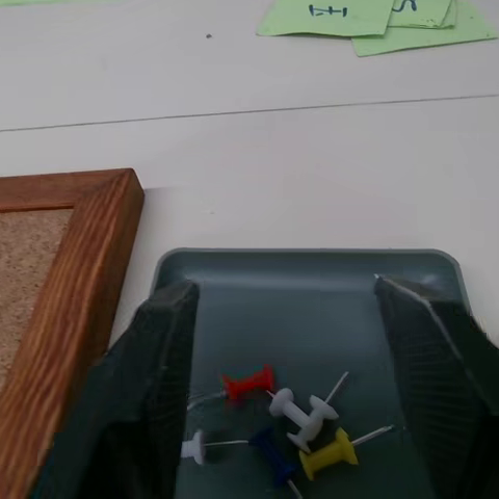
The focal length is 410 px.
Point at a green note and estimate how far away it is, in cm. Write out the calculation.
Location: (338, 18)
Edges: (264, 18), (388, 18)
Span in the image = 388 - 264 = 124 px
Real span: about 7.8 cm
Depth = focal length * real span / span in the image = 410 * 7.8 / 124 = 25.8 cm
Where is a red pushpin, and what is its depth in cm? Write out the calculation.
Location: (261, 379)
Edges: (226, 389), (272, 377)
Span in the image = sqrt((272 - 226)^2 + (389 - 377)^2) = 48 px
Real span: about 1.3 cm
Depth = focal length * real span / span in the image = 410 * 1.3 / 48 = 11.1 cm
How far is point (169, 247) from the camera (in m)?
0.154
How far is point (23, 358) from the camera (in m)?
0.115
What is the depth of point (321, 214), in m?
0.159
